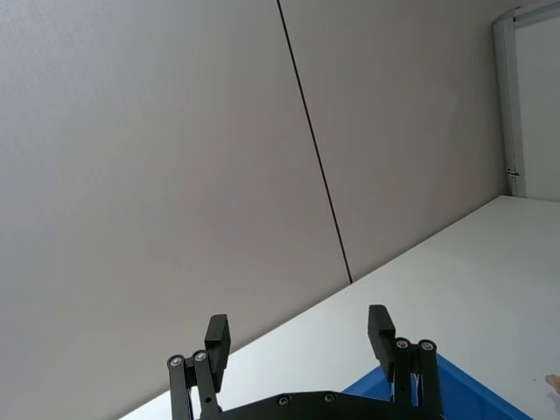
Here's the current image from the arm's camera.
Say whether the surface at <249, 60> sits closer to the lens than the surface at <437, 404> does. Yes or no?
no

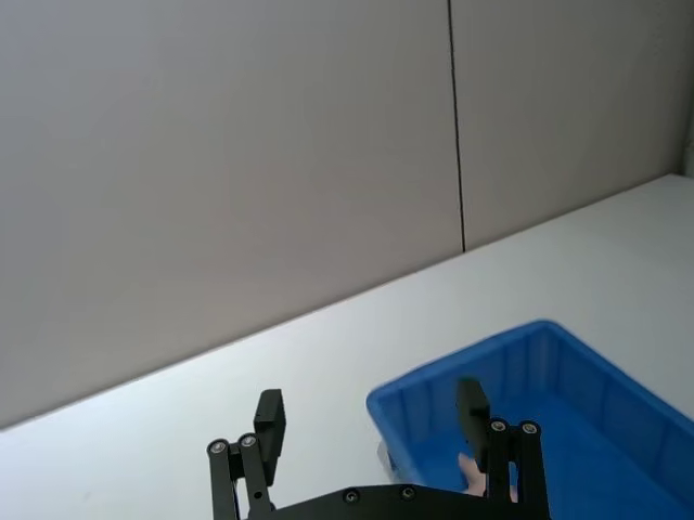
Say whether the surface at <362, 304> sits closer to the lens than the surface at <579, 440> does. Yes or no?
no

